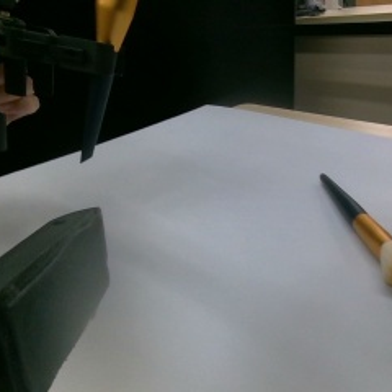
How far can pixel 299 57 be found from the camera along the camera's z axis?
1682mm

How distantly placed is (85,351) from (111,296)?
4.8 centimetres

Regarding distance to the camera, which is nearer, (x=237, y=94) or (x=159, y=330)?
(x=159, y=330)

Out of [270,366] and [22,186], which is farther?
[22,186]

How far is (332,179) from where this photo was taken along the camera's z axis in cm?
37.1

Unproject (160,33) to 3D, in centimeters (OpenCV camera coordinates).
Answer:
(-11.3, -54.5, 121.0)

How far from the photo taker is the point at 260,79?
138.3 centimetres

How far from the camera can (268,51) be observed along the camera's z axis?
1.354m

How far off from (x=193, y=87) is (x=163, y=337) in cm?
117.0

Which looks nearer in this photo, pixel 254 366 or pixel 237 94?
pixel 254 366

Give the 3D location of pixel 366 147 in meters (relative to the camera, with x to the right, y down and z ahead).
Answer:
(0.216, -0.061, 0.423)

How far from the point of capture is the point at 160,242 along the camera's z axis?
32.6 centimetres

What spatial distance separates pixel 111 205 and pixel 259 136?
23.8 cm

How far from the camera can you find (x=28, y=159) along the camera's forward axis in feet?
3.728

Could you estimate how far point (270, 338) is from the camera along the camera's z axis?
21.3 centimetres

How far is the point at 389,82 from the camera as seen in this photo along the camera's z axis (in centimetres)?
139.4

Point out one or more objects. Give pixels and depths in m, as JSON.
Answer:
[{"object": "small brush", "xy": [369, 234], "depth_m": 0.256}]

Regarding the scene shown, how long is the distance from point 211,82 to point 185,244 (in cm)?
110.6
